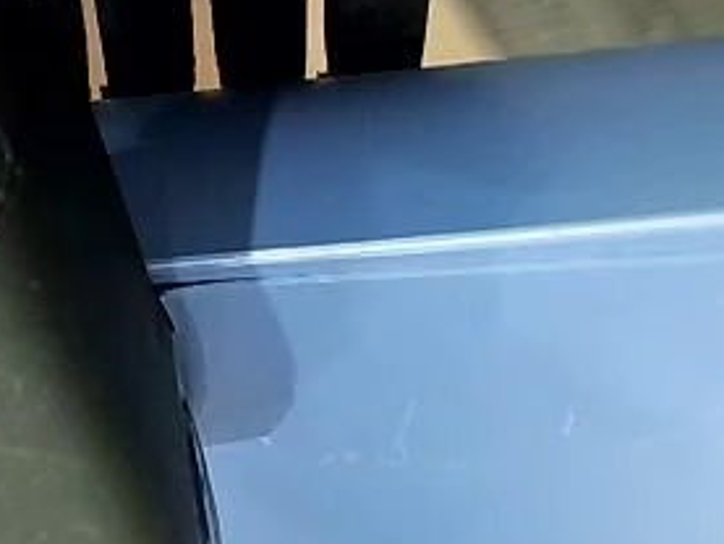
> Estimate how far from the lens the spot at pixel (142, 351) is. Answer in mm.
68 mm
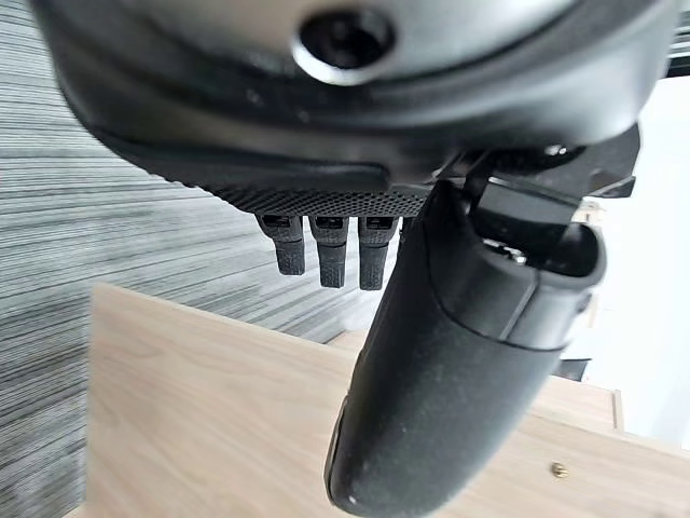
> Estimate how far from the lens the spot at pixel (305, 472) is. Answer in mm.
296 mm
